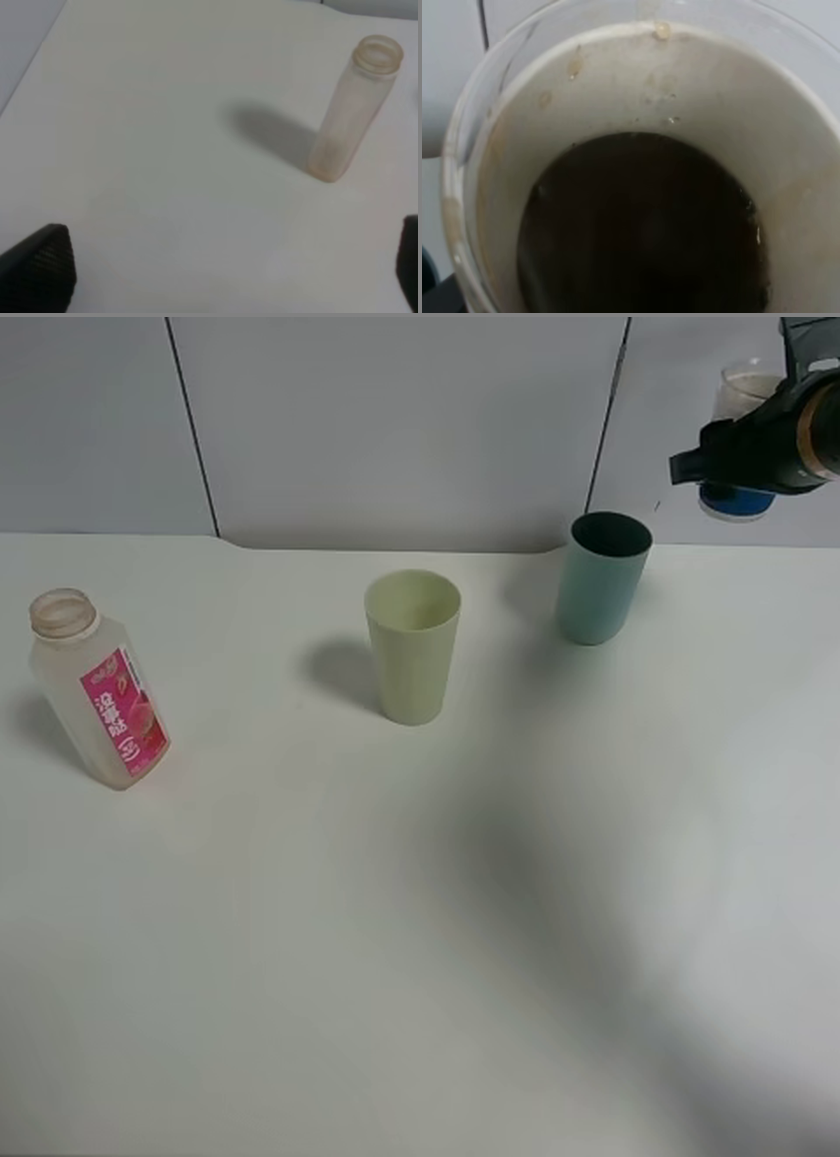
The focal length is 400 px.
Query: Give an estimate of the distance between the bottle at (352, 108) and the spot at pixel (397, 222).
Result: Approximately 112 mm.
Query: distance camera the bottle at (352, 108)
Result: 317 mm or so.
Query: What distance is there between the spot at pixel (412, 194) and the spot at pixel (172, 143)?
Result: It comes to 231 mm.
